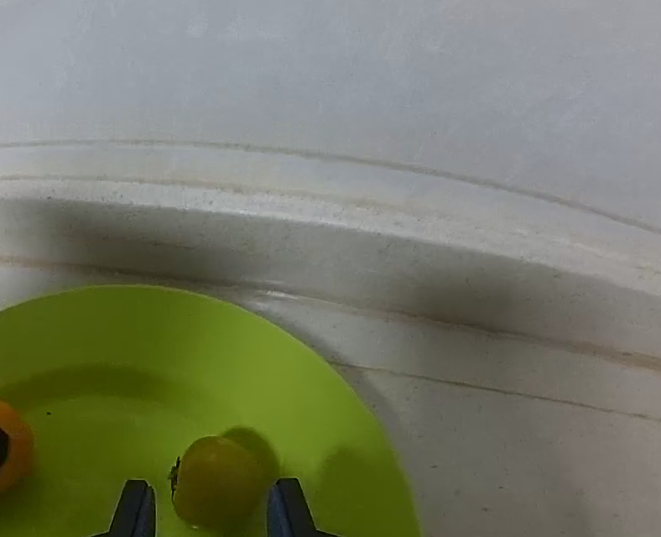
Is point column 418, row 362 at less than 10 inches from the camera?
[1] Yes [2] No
1
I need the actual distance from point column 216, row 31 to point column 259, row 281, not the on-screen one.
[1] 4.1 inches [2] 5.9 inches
1
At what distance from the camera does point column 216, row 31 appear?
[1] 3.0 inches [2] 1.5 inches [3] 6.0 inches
3
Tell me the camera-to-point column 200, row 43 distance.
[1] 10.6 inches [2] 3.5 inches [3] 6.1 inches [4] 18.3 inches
3
